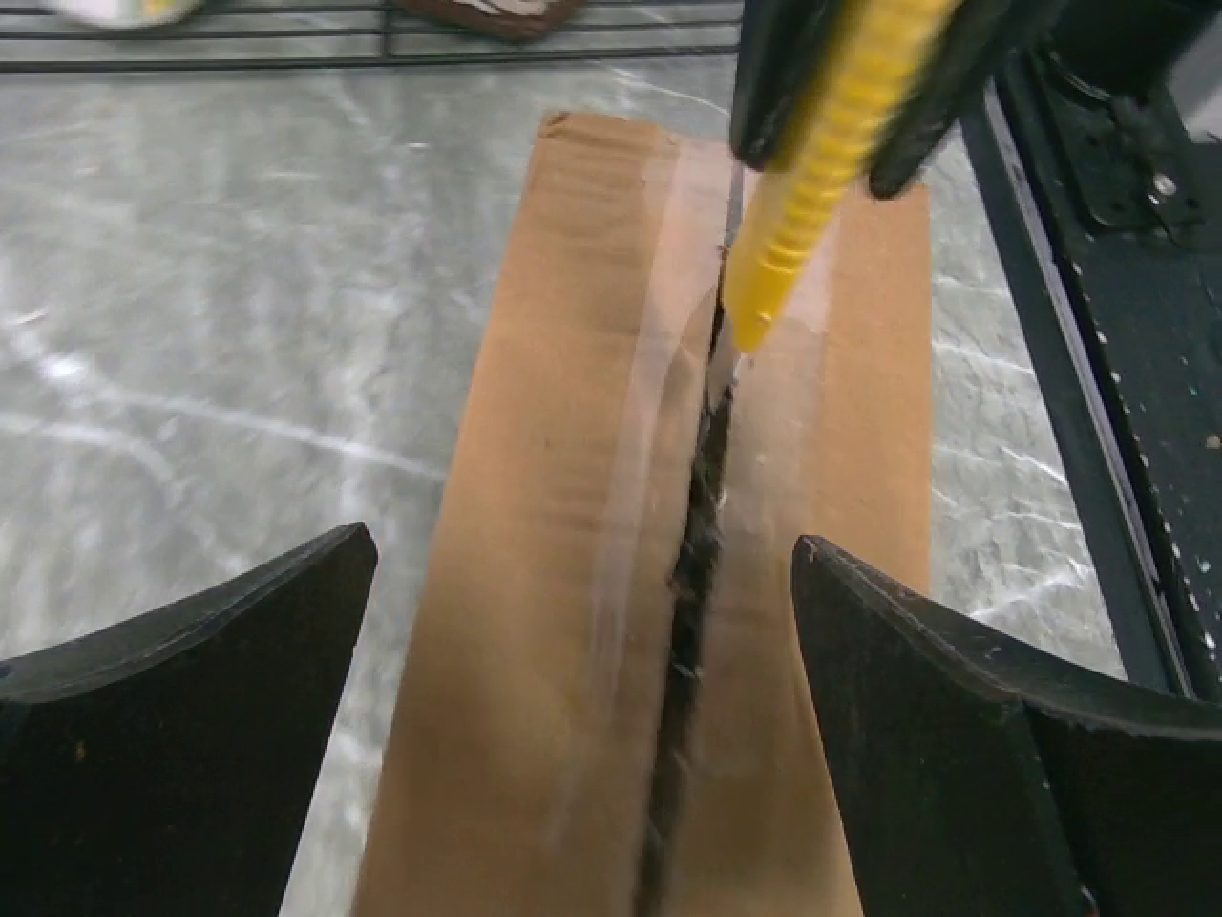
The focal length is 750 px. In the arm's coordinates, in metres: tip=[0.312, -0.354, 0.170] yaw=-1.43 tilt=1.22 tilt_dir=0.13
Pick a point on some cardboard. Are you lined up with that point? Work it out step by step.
Cardboard: pixel (520, 753)
Spot straight below the gripper: (579, 567)
Error right in the picture: about -0.011 m
Error up in the picture: about -0.039 m
Picture right, in the arm's axes = (cos(yaw), sin(yaw)) = (cos(-1.43), sin(-1.43)) = (0.140, -0.990)
Picture up, in the arm's axes = (-sin(yaw), cos(yaw)) = (0.990, 0.140)
Move = error right * picture right + error up * picture up = -0.011 * (0.140, -0.990) + (-0.039) * (0.990, 0.140) = (-0.040, 0.005) m
Target = tip + move = (0.312, -0.354) + (-0.040, 0.005) = (0.272, -0.349) m
Distance to move = sqrt((-0.040)^2 + 0.005^2) = 0.040 m
Lined up (within 0.02 m)? 0.040 >= 0.02, so no
